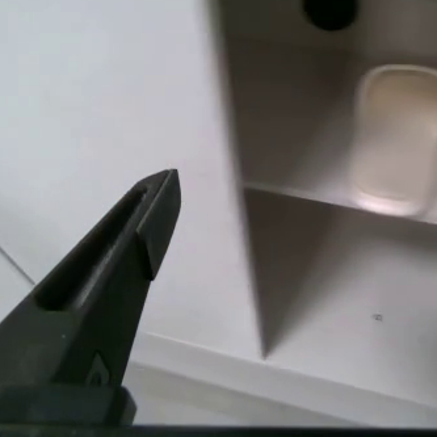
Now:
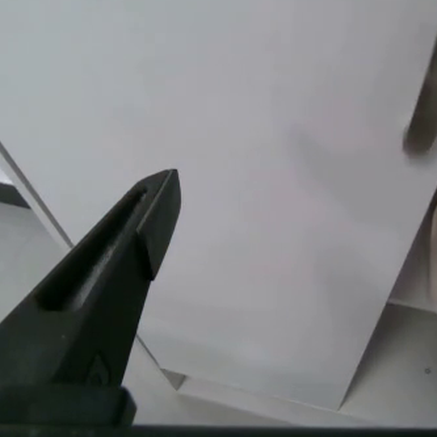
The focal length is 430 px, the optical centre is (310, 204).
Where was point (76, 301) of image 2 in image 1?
on the gripper
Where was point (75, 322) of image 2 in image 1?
on the gripper
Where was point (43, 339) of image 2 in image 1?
on the gripper
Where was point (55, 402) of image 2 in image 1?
on the gripper
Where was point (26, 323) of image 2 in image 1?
on the gripper
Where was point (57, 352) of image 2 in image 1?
on the gripper
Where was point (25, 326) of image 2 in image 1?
on the gripper
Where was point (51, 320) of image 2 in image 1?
on the gripper
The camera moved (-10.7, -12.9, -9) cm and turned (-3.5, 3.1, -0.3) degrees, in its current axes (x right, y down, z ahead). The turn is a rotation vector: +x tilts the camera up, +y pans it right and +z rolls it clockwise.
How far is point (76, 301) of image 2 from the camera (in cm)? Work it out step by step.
In image 1: it moves with the camera, so can't triangulate
Estimated depth: about 8.0 cm
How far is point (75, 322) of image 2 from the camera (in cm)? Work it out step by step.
In image 1: it moves with the camera, so can't triangulate
Estimated depth: about 7.2 cm
